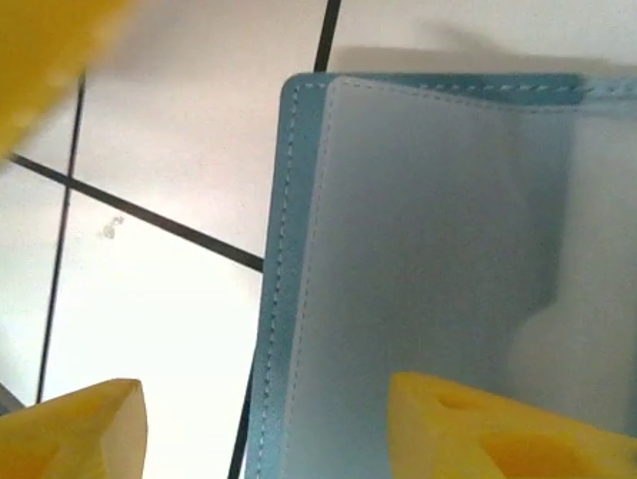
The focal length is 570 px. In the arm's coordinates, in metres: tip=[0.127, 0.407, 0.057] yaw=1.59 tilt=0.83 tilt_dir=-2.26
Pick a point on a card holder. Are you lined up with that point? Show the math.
Card holder: pixel (497, 233)
Spot straight below the gripper: (367, 362)
Offset right in the image ≈ 0.025 m
Offset up in the image ≈ 0.028 m
Image right, in the arm's axes = (cos(yaw), sin(yaw)) = (cos(1.59), sin(1.59)) = (-0.019, 1.000)
Image up, in the arm's axes = (-sin(yaw), cos(yaw)) = (-1.000, -0.019)
Move = offset right · image right + offset up · image up = 0.025 · (-0.019, 1.000) + 0.028 · (-1.000, -0.019) = (-0.028, 0.024) m
Goal = tip + move = (0.127, 0.407) + (-0.028, 0.024) = (0.099, 0.431) m
Distance to move = √((-0.028)² + 0.024²) = 0.037 m
Lined up (within 0.02 m)? 0.037 ≥ 0.02, so no
